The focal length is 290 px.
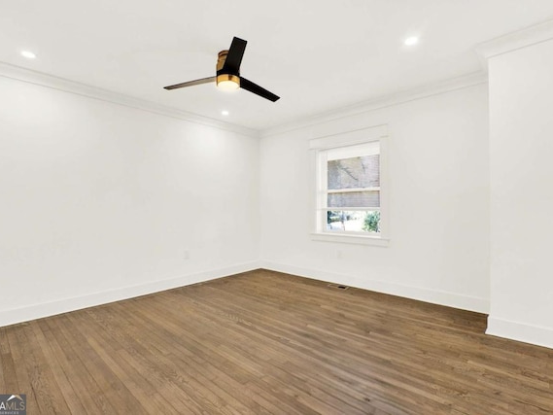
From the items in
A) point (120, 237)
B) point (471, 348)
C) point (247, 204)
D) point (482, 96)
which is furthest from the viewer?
point (247, 204)

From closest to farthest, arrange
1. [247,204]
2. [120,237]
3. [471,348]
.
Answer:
1. [471,348]
2. [120,237]
3. [247,204]

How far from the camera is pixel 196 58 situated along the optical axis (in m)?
2.88

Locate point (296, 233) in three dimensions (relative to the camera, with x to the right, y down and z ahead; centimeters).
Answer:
(36, 46, 507)

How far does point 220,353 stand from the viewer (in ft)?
7.71

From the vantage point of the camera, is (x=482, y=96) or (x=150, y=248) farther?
(x=150, y=248)

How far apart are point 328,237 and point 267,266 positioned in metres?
1.49

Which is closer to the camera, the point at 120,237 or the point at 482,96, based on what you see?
the point at 482,96

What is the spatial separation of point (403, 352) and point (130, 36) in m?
3.53

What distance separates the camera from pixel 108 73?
3.17 meters

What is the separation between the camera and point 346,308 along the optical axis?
133 inches

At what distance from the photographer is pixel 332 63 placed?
9.94 feet

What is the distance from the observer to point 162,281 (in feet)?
13.7

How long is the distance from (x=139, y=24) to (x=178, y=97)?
5.01 feet

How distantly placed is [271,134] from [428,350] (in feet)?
13.9

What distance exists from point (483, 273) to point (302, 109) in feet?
10.5

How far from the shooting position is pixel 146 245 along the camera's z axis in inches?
159

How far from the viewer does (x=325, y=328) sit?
111 inches

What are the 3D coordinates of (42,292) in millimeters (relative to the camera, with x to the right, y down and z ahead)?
(-2593, 937, 3172)

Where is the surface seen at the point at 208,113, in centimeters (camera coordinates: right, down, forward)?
(-107, -148, 453)

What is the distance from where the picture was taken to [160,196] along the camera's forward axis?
13.8ft

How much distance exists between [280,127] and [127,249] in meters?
3.23
